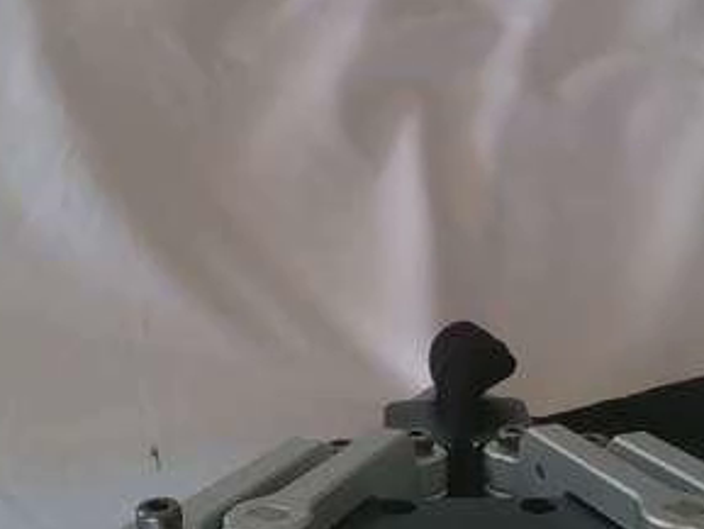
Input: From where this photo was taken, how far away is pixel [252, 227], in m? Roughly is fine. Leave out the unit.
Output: 0.30
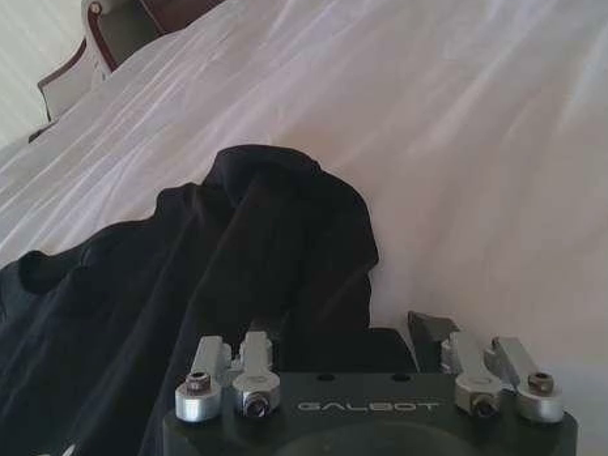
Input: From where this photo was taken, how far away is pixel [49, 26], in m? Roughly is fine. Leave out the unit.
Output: 3.42
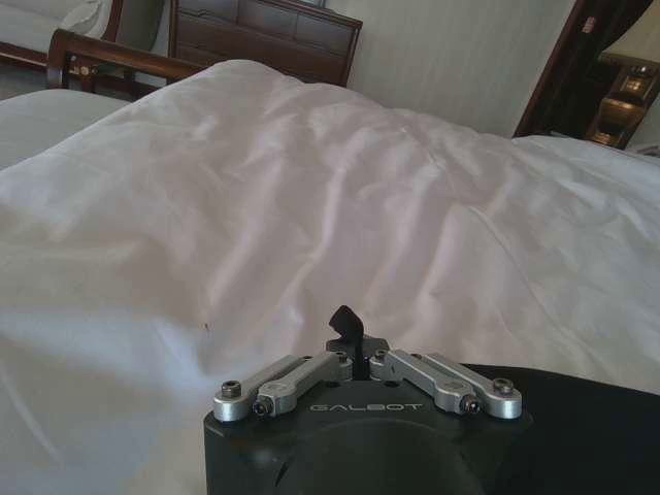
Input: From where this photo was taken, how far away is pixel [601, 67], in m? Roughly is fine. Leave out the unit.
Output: 3.01
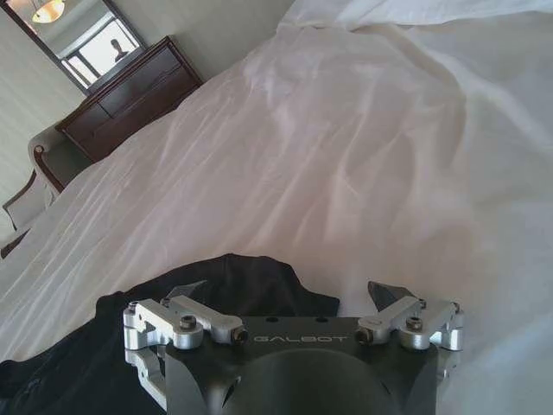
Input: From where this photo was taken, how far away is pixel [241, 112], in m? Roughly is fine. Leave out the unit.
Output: 0.67
